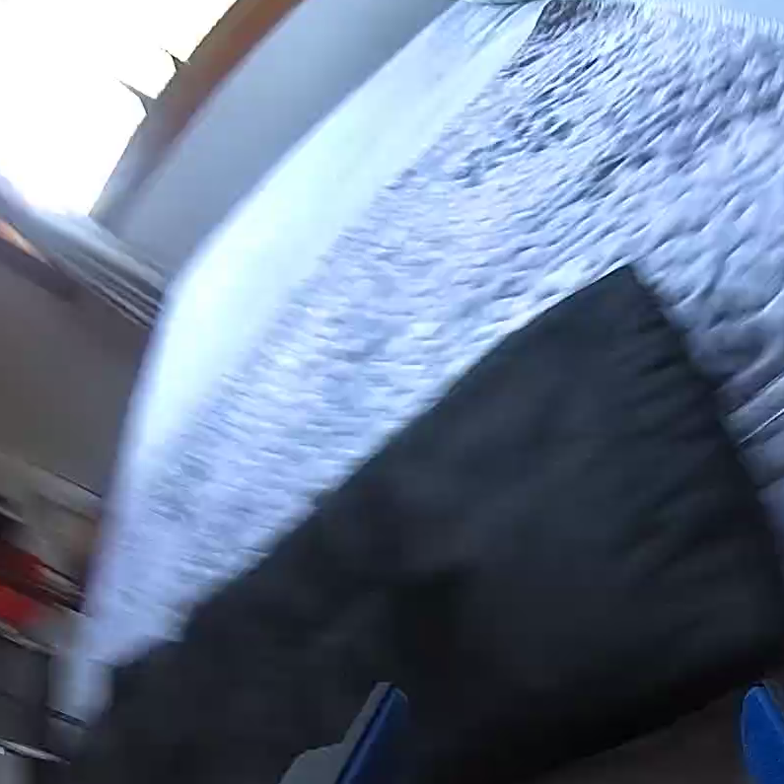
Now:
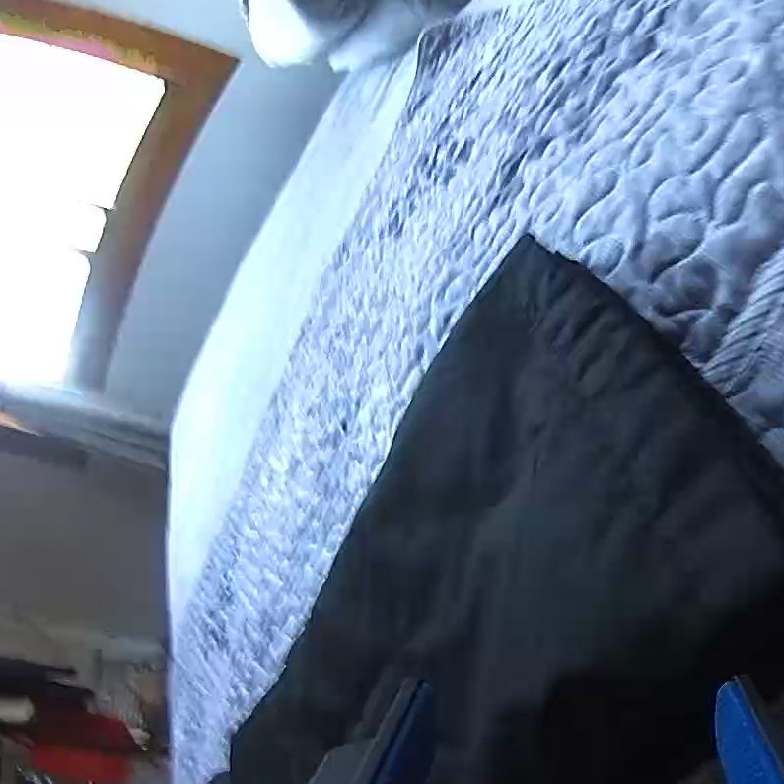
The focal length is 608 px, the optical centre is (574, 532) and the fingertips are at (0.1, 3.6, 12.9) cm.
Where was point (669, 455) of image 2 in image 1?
[701, 513]
